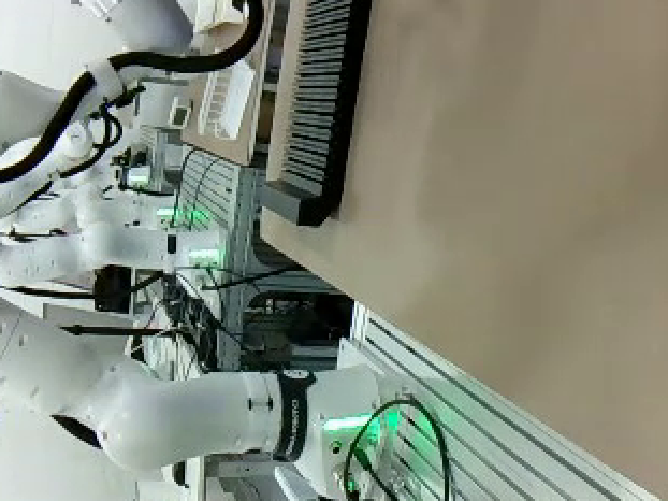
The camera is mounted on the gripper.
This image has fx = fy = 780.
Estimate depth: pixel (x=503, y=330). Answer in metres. Around 0.555 m
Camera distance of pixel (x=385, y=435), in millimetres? Around 1037 mm
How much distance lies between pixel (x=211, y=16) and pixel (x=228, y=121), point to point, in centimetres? Around 47.6 cm
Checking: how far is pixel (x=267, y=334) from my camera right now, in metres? Around 2.506 m
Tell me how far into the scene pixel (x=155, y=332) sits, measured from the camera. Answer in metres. Around 2.644 m
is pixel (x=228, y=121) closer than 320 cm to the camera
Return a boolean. True
